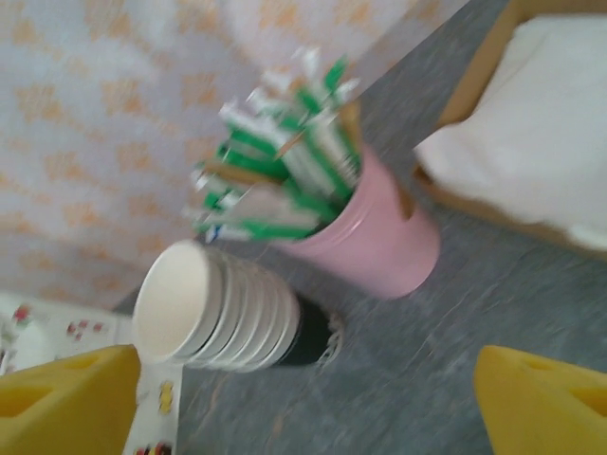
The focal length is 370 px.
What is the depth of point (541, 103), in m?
0.333
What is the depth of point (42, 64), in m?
0.413
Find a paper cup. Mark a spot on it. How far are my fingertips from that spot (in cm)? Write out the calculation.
Where the fingertips would meet: pixel (308, 363), depth ≈ 9.3 cm
Paper cup: pixel (177, 305), depth ≈ 27.9 cm
Ahead = object depth - fingertip depth = 27.9 - 9.3 = 18.6 cm
Right of the fingertips ≈ -9.8 cm
Down from the fingertips ≈ 2.6 cm
Straight-line distance = sqrt(ahead^2 + right^2 + down^2) = sqrt(18.6^2 + (-9.8)^2 + 2.6^2) = 21.2 cm
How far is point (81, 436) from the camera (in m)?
0.071
